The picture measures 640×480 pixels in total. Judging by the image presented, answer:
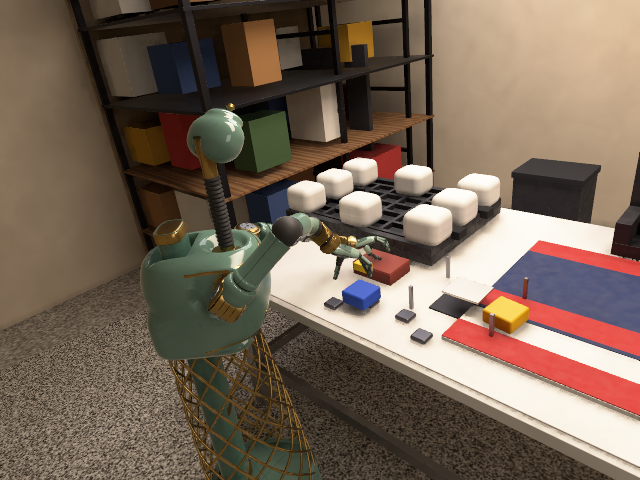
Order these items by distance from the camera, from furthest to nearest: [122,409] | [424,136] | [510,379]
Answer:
[424,136]
[122,409]
[510,379]

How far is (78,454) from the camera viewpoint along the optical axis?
2.104 meters

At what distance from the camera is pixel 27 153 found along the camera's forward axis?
119.12 inches

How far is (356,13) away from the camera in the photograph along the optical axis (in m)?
4.259

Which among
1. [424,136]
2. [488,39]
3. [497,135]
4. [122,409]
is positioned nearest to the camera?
[122,409]

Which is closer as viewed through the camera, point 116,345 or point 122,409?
point 122,409

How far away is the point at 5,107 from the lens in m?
2.885

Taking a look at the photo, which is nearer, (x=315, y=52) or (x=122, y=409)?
(x=122, y=409)

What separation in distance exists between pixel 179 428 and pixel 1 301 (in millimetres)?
1818

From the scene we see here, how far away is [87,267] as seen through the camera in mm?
3471

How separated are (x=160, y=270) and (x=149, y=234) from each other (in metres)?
2.420

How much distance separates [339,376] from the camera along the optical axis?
7.743ft

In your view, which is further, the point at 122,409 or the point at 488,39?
the point at 488,39

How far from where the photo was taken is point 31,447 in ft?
7.134

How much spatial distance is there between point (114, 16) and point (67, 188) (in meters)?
1.202

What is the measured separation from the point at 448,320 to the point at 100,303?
270.9 centimetres

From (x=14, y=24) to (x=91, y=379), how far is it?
7.192 ft

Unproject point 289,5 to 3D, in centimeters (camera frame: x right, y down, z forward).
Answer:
(-20.3, -156.1, 307.3)

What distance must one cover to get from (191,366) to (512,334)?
94.1 cm

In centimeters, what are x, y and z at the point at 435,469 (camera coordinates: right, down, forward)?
(38.2, 75.9, 152.8)

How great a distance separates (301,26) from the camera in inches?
165.52

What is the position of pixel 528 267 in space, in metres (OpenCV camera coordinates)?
(0.763, 0.101, 1.689)

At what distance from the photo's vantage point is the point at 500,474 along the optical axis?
177.5 cm
